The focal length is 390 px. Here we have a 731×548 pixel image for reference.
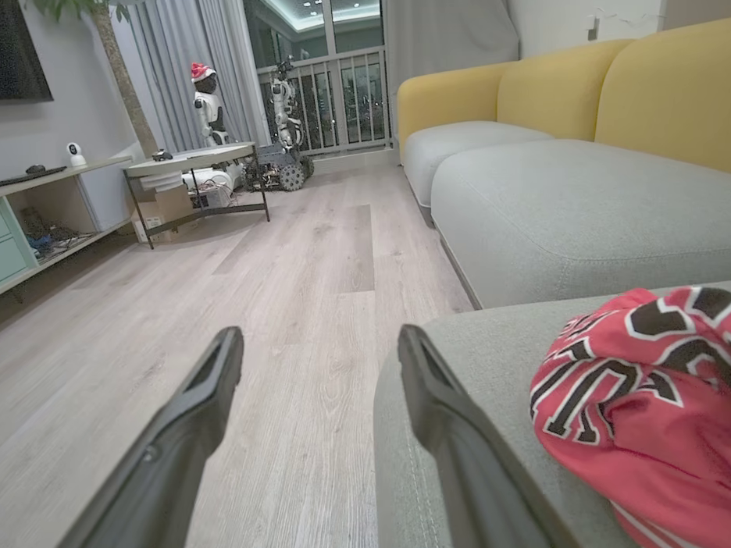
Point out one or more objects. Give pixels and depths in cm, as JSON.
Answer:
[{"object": "grey seat", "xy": [490, 339], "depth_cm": 45.1}, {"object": "pale wood-plank floor", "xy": [302, 307], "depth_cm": 132.0}, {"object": "small desk", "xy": [193, 160], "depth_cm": 201.1}, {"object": "sofa", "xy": [716, 88], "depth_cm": 101.4}, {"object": "glazed balcony door", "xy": [349, 72], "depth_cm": 360.5}]

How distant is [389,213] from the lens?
2.177m

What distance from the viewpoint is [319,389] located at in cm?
93.6

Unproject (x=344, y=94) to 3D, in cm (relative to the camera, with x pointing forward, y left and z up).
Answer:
(367.8, 19.6, 168.9)

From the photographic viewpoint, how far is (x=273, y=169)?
3.245 metres

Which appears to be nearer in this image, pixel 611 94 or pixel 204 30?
pixel 611 94

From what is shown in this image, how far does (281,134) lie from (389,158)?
101.2cm

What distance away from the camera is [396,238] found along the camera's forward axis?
1.809m

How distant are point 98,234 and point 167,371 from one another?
52.26 inches

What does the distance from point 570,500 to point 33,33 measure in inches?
121.87

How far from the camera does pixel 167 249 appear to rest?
2130mm

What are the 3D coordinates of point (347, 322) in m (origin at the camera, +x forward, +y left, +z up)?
(1.193, 0.057, -0.150)

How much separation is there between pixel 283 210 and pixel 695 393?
8.286 feet

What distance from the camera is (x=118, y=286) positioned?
5.555 feet

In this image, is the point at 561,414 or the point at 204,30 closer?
the point at 561,414

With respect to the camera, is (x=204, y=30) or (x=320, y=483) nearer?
(x=320, y=483)

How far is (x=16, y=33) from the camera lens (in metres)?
1.810

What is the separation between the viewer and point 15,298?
172.6 cm
